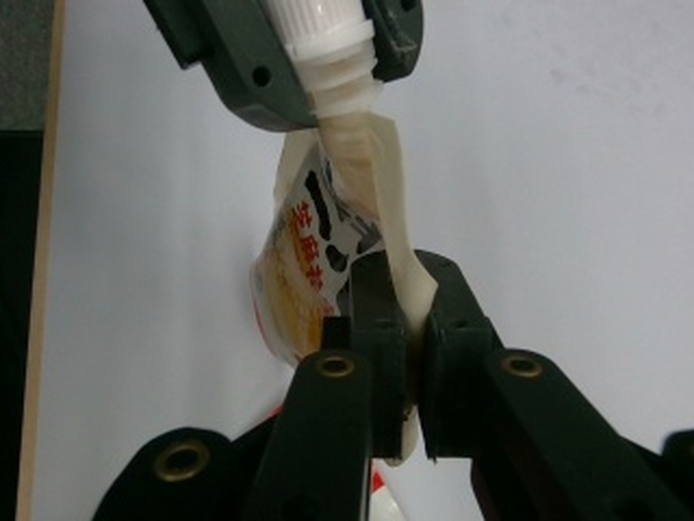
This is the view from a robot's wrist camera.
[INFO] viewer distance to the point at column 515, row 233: 30.3 centimetres
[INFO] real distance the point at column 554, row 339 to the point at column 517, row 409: 25.7 centimetres
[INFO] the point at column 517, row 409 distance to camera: 6.1 centimetres
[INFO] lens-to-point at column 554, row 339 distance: 29.2 centimetres
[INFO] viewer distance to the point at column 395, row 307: 8.6 centimetres
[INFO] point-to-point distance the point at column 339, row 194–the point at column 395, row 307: 3.3 centimetres
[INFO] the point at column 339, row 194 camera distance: 10.7 centimetres
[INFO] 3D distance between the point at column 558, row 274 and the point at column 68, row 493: 29.5 centimetres
